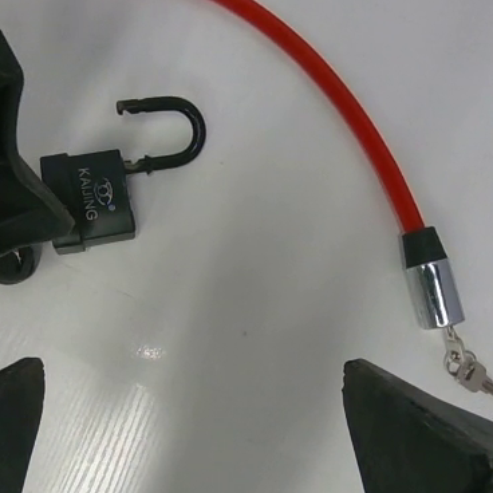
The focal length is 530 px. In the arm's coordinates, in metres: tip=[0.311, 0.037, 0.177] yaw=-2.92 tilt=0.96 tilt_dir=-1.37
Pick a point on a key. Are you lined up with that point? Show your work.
Key: pixel (472, 374)
Spot straight below the gripper: (185, 361)
Error right in the picture ≈ 0.177 m
Error up in the picture ≈ -0.008 m
Picture right, in the arm's axes = (cos(yaw), sin(yaw)) = (cos(-2.92), sin(-2.92)) = (-0.976, -0.220)
Picture up, in the arm's axes = (-sin(yaw), cos(yaw)) = (0.220, -0.976)
Move = error right × picture right + error up × picture up = 0.177 × (-0.976, -0.220) + (-0.008) × (0.220, -0.976) = (-0.175, -0.031) m
New position = tip + move = (0.311, 0.037) + (-0.175, -0.031) = (0.136, 0.006) m
Distance to move = √((-0.175)² + (-0.031)²) = 0.178 m
Lined up (within 0.02 m)? 0.178 ≥ 0.02, so no
